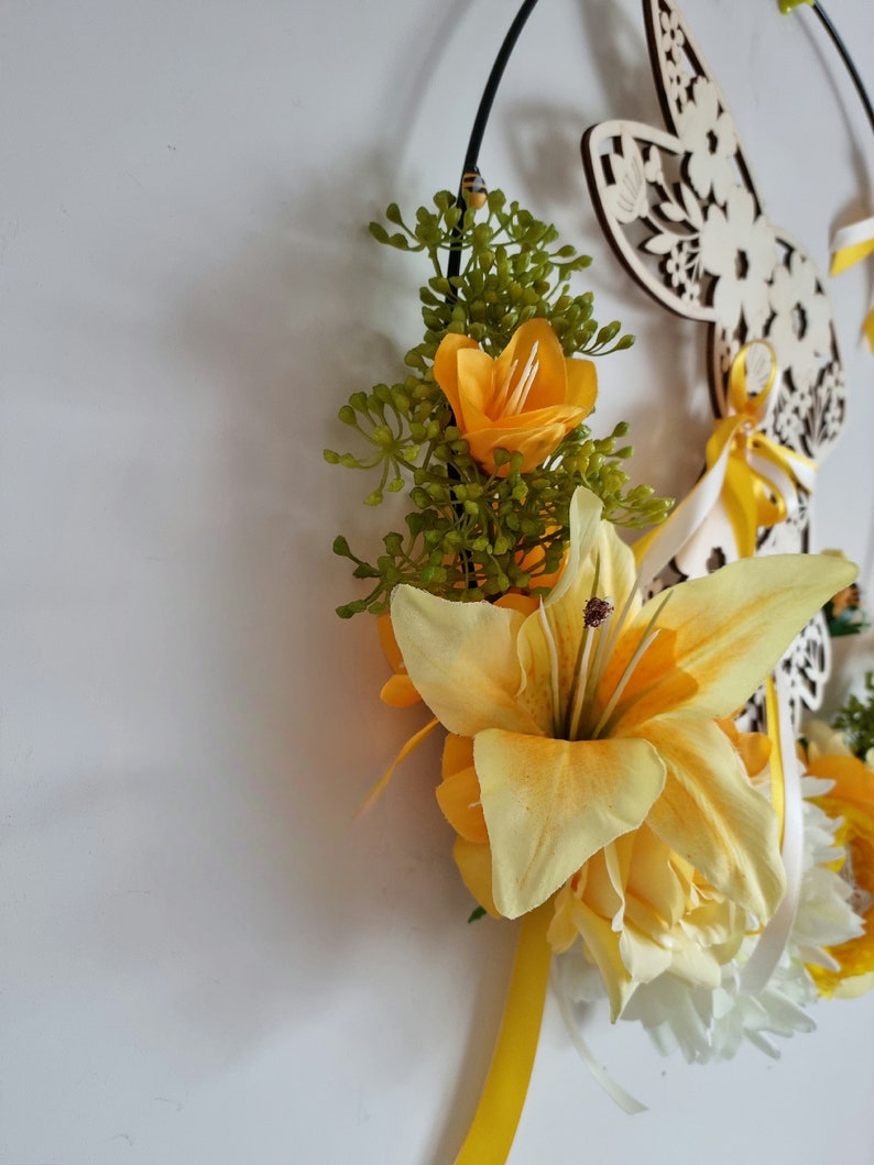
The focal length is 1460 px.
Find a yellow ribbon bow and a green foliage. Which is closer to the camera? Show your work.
Yellow ribbon bow: at (734, 471), depth ~ 52.9 cm
Green foliage: at (429, 442), depth ~ 42.6 cm
Compare the depths: 42.6 < 52.9
Closer: green foliage
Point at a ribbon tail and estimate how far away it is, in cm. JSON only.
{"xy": [788, 835], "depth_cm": 47.7}
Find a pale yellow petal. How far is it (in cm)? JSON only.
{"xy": [722, 634], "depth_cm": 41.0}
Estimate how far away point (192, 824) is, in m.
0.39
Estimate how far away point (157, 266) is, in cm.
39.3
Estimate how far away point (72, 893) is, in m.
0.37
